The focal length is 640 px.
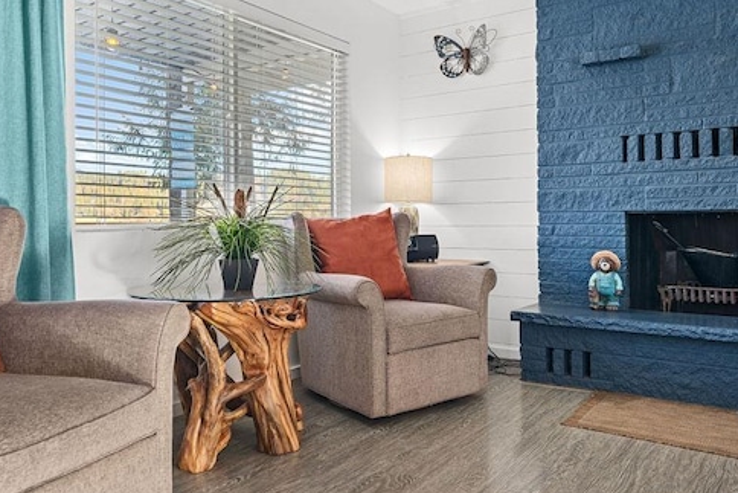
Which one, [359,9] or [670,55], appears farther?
[359,9]

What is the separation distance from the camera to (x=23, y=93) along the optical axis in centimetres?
228

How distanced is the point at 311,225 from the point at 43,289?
1.29m

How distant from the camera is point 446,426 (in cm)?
278

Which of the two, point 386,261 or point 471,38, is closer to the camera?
point 386,261

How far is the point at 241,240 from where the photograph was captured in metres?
2.45

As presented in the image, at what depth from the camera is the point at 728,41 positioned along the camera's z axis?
325cm

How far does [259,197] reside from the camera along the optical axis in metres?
3.49

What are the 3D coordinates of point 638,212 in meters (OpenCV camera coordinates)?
(1.52, -0.19, 3.59)

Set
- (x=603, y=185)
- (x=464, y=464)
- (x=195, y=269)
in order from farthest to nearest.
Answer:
(x=603, y=185) > (x=195, y=269) > (x=464, y=464)

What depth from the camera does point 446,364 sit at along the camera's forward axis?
2957mm

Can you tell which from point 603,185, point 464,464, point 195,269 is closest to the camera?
point 464,464

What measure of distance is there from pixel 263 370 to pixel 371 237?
3.39 feet

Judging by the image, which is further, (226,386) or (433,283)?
(433,283)

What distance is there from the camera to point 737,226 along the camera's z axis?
345 cm

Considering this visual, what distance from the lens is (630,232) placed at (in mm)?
3650

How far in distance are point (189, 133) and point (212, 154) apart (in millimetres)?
174

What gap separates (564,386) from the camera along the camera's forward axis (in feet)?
11.2

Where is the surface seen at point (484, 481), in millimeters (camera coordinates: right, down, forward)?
(393, 799, 2214)

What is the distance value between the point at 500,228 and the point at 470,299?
110 cm

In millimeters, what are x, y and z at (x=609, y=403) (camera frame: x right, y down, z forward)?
(1152, 751, 3090)

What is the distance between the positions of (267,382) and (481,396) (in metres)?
1.24

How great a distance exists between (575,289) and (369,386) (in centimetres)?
165
